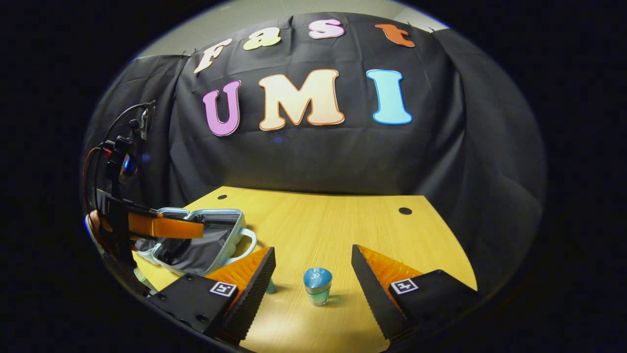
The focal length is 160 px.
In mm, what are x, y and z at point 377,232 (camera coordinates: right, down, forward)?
(199, 179, 435)

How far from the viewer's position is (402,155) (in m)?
0.597

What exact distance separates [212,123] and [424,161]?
1090 mm

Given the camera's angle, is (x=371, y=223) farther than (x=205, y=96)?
No

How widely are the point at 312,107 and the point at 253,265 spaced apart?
658mm

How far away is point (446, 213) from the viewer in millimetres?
652

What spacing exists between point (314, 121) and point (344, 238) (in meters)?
0.515

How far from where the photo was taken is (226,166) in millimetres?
768

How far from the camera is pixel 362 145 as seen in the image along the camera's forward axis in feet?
2.020

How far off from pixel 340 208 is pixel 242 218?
1.174 feet

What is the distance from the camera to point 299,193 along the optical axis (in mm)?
745

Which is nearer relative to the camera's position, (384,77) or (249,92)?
(384,77)

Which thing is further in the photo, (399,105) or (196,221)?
(399,105)

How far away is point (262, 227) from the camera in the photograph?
497mm

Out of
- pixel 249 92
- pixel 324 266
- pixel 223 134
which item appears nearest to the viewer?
pixel 324 266

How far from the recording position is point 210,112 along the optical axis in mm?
648

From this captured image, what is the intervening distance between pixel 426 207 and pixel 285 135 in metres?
0.697

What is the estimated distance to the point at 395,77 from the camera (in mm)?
494

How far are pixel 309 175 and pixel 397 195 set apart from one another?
16.50 inches

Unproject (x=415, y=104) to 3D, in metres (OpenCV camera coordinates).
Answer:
(0.454, -0.389, 0.516)

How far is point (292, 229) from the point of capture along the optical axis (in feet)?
1.603

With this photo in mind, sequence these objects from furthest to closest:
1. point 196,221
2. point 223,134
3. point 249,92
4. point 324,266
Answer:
point 223,134 → point 249,92 → point 196,221 → point 324,266

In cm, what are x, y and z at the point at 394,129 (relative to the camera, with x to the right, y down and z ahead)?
(34.1, -24.9, 56.7)
